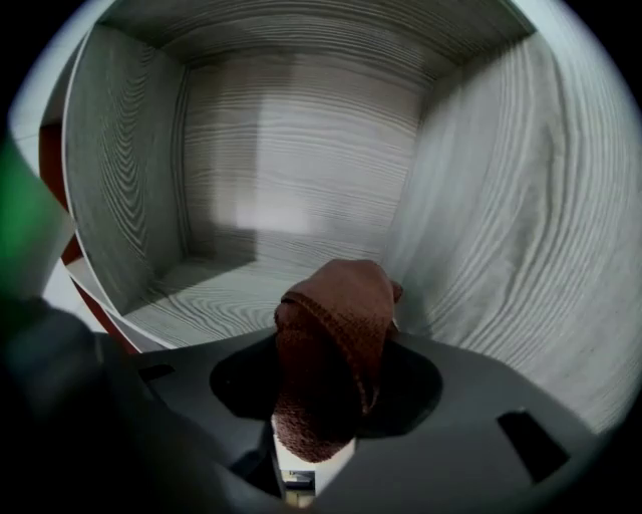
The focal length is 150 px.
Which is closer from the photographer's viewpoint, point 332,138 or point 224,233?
point 332,138

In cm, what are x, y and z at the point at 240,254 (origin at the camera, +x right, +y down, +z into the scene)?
(-11.2, 0.1, 18.9)

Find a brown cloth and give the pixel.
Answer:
(335, 346)

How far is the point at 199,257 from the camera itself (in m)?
0.185

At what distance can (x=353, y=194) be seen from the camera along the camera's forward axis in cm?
15.7

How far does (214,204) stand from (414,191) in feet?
0.747

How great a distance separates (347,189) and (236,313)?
6.73 inches

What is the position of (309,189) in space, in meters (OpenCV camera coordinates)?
(-0.015, -0.069, 0.155)

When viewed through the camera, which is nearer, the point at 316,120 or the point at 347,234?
the point at 316,120

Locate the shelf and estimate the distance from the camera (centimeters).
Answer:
(302,151), 13.5 centimeters

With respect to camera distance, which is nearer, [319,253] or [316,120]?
[316,120]

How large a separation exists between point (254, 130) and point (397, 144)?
0.149 m

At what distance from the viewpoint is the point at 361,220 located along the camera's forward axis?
172 millimetres

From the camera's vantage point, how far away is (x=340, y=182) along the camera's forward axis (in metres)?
0.151

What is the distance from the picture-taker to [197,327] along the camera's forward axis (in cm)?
10.6

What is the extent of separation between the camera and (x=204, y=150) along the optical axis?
12.6 cm

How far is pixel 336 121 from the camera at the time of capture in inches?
4.75

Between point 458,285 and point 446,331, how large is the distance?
0.033 meters

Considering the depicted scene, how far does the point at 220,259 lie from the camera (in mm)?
190
